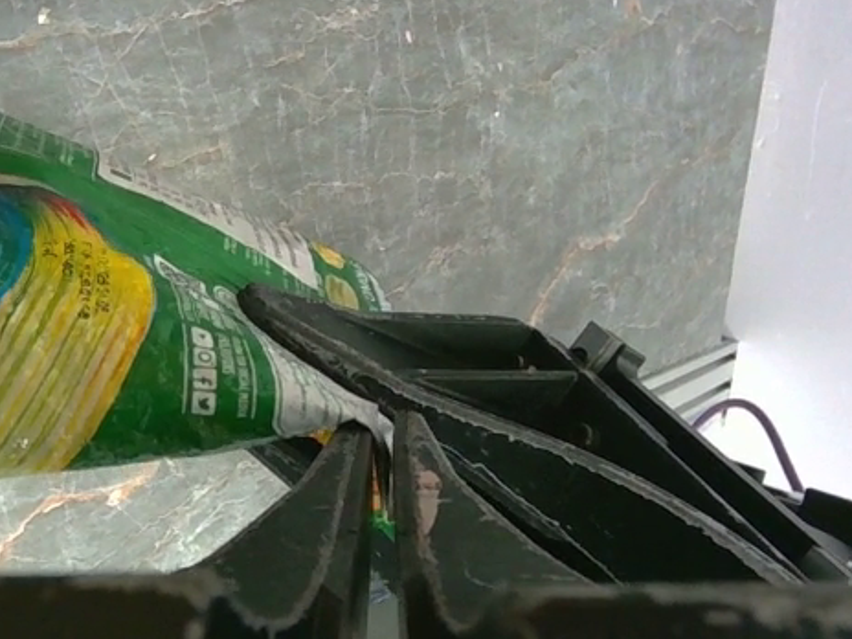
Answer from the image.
Centering the tool tip on the green bag at column 13, row 335 calls for a sideways translation of 2 in left.
The green bag at column 13, row 335 sits 5 in from the camera.
